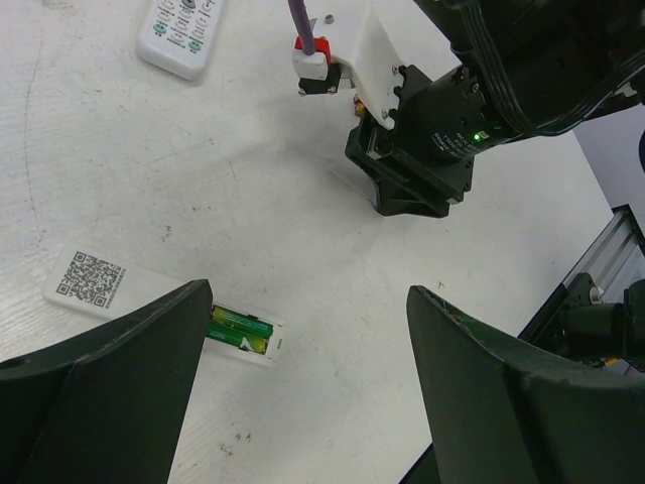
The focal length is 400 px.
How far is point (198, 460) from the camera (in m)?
0.25
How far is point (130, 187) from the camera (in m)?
0.27
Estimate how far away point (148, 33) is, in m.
0.27
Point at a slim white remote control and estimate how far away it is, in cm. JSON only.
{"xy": [89, 283], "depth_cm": 22.6}
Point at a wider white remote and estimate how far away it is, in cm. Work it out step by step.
Position in the image: (181, 30)
Edge pixels: (143, 22), (212, 42)
Size in the image = sqrt((212 - 143)**2 + (42 - 22)**2) = 72 px
Real size ~ 4.9 cm
Distance = focal length * real size / size in the image = 400 * 4.9 / 72 = 27.2 cm
